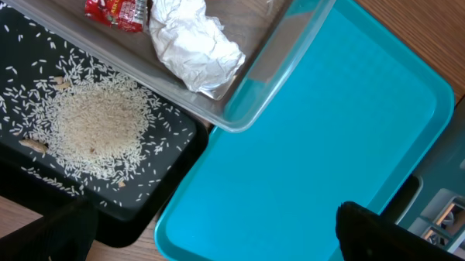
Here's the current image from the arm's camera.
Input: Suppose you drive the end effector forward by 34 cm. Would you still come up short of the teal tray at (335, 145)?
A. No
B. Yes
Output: A.
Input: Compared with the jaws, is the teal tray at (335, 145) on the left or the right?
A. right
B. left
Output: A.
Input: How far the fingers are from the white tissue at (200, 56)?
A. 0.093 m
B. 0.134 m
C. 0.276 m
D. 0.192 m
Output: D.
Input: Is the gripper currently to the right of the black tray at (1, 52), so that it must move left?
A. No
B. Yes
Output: B.
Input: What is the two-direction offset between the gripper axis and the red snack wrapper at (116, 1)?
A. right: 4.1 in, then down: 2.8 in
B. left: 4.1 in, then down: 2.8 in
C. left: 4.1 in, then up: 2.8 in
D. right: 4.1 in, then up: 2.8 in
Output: C.
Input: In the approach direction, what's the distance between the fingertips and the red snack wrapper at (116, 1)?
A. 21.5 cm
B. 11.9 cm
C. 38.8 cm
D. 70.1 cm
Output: A.
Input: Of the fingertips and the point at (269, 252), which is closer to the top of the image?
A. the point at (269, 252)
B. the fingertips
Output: B.
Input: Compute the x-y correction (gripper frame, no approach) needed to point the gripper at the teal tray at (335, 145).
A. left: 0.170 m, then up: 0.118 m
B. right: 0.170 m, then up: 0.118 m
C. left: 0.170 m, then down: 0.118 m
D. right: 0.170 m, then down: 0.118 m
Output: D.
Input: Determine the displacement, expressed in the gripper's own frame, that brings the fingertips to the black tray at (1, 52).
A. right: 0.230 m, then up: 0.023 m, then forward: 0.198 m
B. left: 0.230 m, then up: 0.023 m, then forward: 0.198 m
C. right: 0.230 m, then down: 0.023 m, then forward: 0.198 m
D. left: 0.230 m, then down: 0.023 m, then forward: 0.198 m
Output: B.
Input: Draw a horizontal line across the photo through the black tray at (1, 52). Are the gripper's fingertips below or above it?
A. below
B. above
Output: A.
